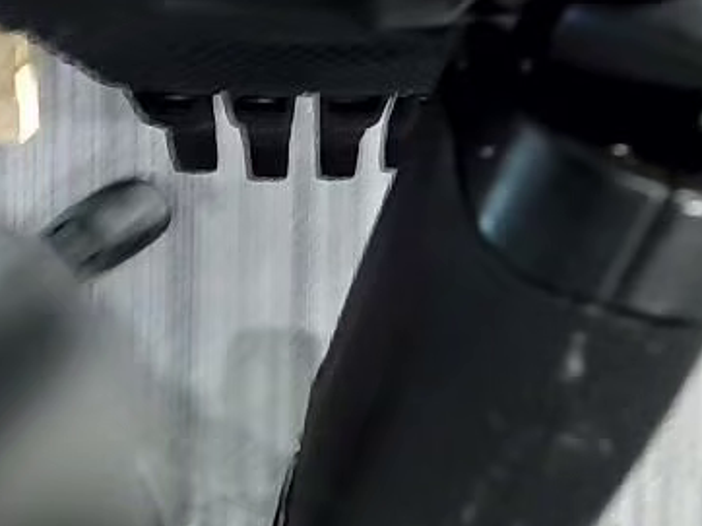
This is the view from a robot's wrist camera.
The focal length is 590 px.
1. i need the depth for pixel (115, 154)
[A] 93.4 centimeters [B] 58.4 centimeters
B
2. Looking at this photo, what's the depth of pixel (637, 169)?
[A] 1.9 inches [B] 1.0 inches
A
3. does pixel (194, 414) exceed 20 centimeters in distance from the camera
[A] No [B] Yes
B
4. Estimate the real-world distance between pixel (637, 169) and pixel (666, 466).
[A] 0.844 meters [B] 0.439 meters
A
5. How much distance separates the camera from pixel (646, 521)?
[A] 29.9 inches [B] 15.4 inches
A
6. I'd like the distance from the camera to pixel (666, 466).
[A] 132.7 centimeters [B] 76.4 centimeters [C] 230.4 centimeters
B
